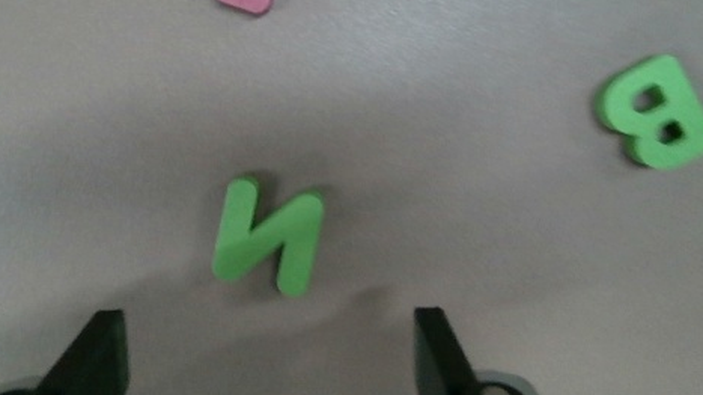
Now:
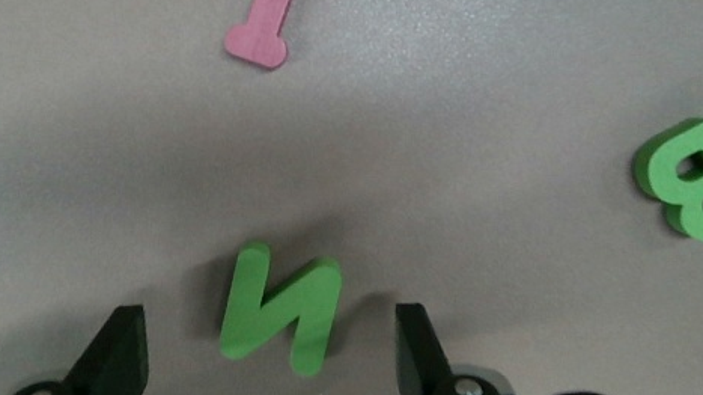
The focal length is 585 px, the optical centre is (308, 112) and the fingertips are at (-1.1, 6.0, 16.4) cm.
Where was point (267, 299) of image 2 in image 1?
[256, 225]
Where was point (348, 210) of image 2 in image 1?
[332, 156]
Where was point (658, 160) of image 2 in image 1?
[616, 94]
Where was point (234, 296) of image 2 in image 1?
[225, 222]
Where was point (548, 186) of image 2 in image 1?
[515, 121]
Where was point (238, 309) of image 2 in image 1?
[229, 234]
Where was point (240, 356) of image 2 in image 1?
[231, 280]
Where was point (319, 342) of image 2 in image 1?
[304, 265]
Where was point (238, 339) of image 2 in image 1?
[230, 262]
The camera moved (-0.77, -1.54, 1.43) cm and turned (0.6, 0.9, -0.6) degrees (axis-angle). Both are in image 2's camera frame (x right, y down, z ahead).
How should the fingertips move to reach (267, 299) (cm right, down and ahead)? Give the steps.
In image 1: (256, 225)
Lens distortion: small
Without the rotation = (256, 225) rotated by (-0.6, -0.9, 0.6) degrees = (245, 231)
Shift in y = 231 - 299 = -68 px
Pixels from centre = 231 - 112 = 119 px
Depth = (focal length × move down - pixels from centre × move ahead) / shift = (585 × (-1.54) - 119 × 1.43) / (-68) = (-900.9 - 170.17) / (-68) = -1071.07 / (-68) = 15.8 cm
Right of the camera = (x - centre x) × depth / focal length = (267 - 308) × 15.8 / 585 = -1.1 cm
Down from the camera = (y - centre y) × depth / focal length = (299 - 112) × 15.8 / 585 = 5.1 cm
From the fingertips = (right, down, depth) - fingertips = (-1.1, 5.1, 15.8) - (-1.1, 6.0, 16.4) = (0.0, -0.9, -0.6) cm
Between the fingers? yes
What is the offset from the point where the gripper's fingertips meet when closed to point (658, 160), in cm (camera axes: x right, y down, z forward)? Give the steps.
In image 1: (616, 94)
Lens distortion: small
Without the rotation = (616, 94) rotated by (-0.6, -0.9, 0.6) degrees = (604, 103)
Shift in y = 103 - 160 = -57 px
Pixels from centre = 103 - 112 = -9 px
Depth = (focal length × move down - pixels from centre × move ahead) / shift = (585 × (-1.54) - (-9) × 1.43) / (-57) = (-900.9 - (-12.87)) / (-57) = -888.03 / (-57) = 15.6 cm
Right of the camera = (x - centre x) × depth / focal length = (658 - 308) × 15.6 / 585 = 9.3 cm
Down from the camera = (y - centre y) × depth / focal length = (160 - 112) × 15.6 / 585 = 1.3 cm
From the fingertips = (right, down, depth) - fingertips = (9.3, 1.3, 15.6) - (-1.1, 6.0, 16.4) = (10.4, -4.7, -0.8) cm
Between the fingers? no
